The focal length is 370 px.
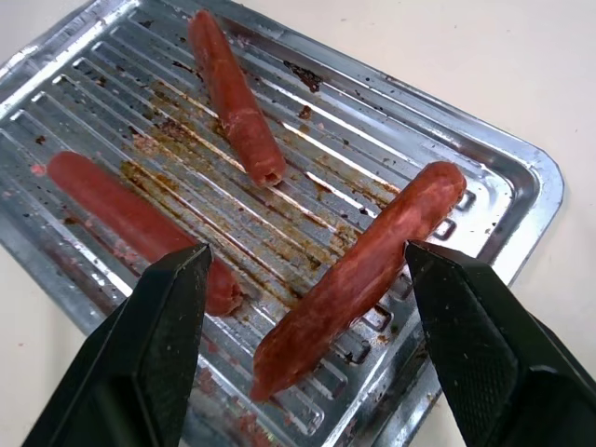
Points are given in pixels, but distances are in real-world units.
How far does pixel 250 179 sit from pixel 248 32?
81 millimetres

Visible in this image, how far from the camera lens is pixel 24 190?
0.563 ft

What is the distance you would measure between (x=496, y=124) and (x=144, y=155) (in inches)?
5.94

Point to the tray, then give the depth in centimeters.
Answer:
(521,176), 13.2 centimeters

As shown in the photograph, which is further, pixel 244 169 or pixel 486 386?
pixel 244 169

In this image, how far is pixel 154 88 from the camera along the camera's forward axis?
179 millimetres

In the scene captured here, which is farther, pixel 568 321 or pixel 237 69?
pixel 237 69

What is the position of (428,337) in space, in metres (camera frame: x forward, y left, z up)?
(0.087, -0.032, -0.027)

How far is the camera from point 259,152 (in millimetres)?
143

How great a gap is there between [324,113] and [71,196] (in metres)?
0.113

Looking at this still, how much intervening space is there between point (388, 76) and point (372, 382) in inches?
4.76

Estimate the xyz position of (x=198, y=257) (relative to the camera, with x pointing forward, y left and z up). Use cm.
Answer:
(9.2, 2.4, -0.9)

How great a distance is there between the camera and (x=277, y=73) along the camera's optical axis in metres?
0.173

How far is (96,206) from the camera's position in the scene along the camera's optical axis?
142 mm

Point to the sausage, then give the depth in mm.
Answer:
(363,270), 120 mm

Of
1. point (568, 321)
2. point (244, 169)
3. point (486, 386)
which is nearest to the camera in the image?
point (486, 386)

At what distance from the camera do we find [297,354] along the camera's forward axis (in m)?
0.114

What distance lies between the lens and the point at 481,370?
0.063 meters

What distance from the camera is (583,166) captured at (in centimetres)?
13.0
